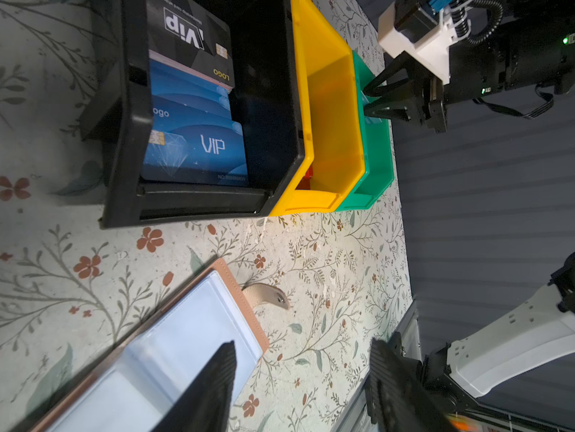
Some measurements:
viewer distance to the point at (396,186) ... 65.5 cm
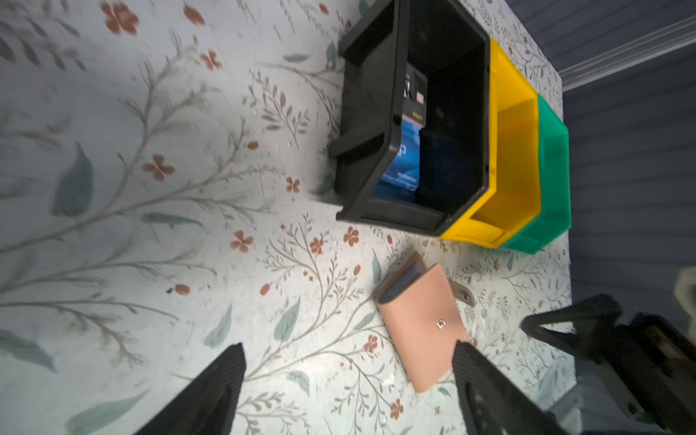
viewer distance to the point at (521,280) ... 42.8 cm
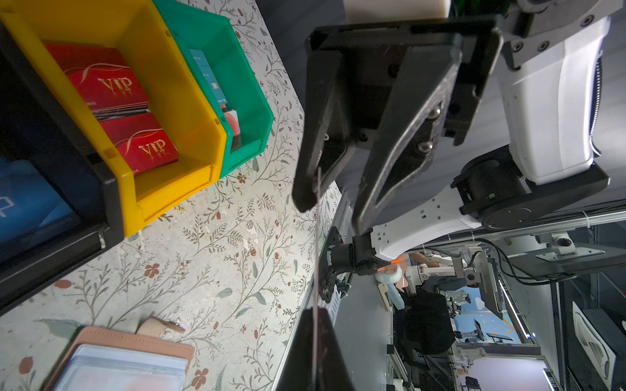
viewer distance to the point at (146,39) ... 22.2 cm
